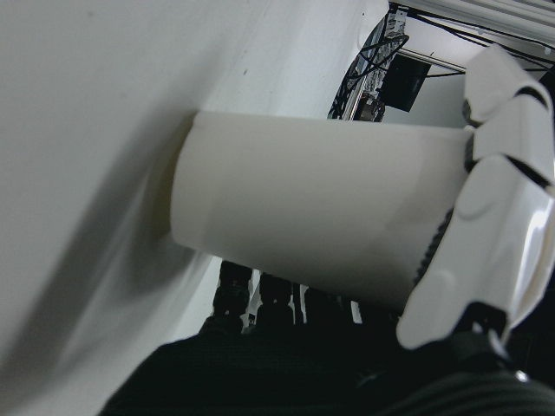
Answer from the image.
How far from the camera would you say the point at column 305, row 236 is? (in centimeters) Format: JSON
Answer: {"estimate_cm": 11.6}
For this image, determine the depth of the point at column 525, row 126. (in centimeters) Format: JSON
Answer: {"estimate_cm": 8.5}
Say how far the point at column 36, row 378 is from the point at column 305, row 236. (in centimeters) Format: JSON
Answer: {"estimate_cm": 8.5}
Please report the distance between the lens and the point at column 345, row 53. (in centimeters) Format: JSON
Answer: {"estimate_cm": 51.8}
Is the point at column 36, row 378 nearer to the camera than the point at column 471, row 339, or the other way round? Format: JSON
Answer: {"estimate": "point at column 471, row 339"}
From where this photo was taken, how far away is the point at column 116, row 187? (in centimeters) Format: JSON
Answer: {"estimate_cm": 11.7}
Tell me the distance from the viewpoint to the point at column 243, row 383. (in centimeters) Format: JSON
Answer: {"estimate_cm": 8.4}
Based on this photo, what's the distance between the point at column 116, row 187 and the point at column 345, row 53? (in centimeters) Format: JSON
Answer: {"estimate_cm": 46.6}
